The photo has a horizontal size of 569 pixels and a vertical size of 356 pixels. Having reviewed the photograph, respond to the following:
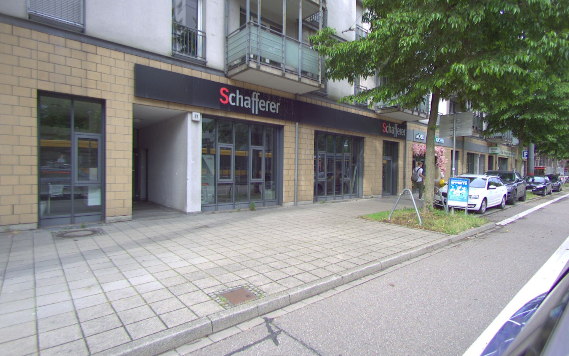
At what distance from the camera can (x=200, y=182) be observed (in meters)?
10.6

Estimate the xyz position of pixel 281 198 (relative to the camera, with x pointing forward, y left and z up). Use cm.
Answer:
(1134, -3, -89)

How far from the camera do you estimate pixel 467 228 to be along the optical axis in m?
7.69

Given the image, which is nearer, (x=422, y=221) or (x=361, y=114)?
(x=422, y=221)

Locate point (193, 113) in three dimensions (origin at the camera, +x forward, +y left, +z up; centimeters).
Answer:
(870, 258, 173)

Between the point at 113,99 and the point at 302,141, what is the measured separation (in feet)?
21.8

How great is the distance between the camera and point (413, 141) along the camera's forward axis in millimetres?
17697

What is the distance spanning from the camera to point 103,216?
7.57 metres

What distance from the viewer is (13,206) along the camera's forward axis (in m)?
6.21

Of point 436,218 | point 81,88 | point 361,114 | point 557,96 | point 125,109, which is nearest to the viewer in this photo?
point 81,88

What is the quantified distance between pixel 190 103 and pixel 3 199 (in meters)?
4.63

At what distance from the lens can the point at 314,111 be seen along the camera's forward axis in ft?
38.8

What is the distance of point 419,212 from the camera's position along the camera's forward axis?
362 inches

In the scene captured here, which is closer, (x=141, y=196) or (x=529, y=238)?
(x=529, y=238)

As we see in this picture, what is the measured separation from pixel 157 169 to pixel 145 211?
2.12 m

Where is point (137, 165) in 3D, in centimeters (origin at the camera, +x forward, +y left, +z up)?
(1273, 619, 36)

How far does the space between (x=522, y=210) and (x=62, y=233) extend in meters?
16.0

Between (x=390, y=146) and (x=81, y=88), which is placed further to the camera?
(x=390, y=146)

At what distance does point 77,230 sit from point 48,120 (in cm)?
562

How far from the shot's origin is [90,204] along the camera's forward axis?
7592 mm

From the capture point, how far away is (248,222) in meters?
7.82

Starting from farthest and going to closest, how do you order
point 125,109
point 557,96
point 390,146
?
point 557,96
point 390,146
point 125,109

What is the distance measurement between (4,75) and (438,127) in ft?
35.9
